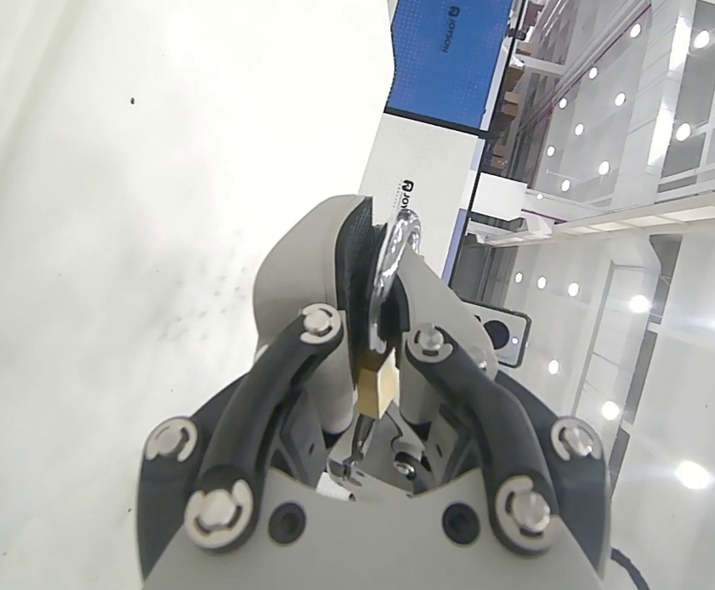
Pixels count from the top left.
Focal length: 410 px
<question>Distance of point column 570, row 11 from the lens? [m] Answer in JSON.</question>
<answer>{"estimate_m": 4.72}</answer>
<question>How far from the camera would you say point column 430, row 53 is? [m] Answer in JSON.</question>
<answer>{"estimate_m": 2.81}</answer>
<question>Let me check the distance from point column 587, row 131 to point column 705, row 152. [m] Answer in JSON.</question>
<answer>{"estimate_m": 1.73}</answer>
<question>Report the depth value at point column 705, row 152. [m] Answer in JSON.</question>
<answer>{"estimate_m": 3.76}</answer>
<question>Quick one: depth of point column 587, row 131? [m] Answer in JSON.</question>
<answer>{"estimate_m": 5.23}</answer>
<question>Need the farther of point column 479, row 464 and point column 669, row 168 from the camera. Answer in JSON.</question>
<answer>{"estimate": "point column 669, row 168"}</answer>
<question>Estimate the camera's range to point column 611, row 44. [m] Answer in JSON.</question>
<answer>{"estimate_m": 4.67}</answer>
